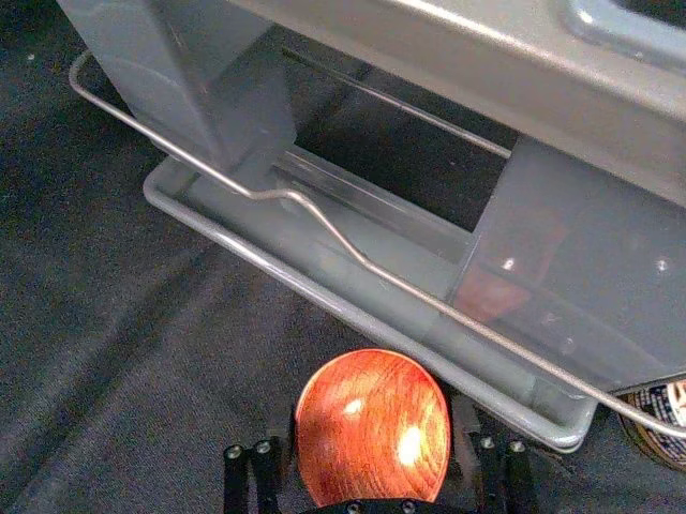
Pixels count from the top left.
Prompt: The round bowl is how far from the camera? Give it in meters. Answer "missing" if you can't see it.
Response: around 0.173m

Prompt: Give me the depth of the surface at [285, 245]. Give it in meters.
Response: around 0.218m

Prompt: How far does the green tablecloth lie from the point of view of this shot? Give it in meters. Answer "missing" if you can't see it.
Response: missing

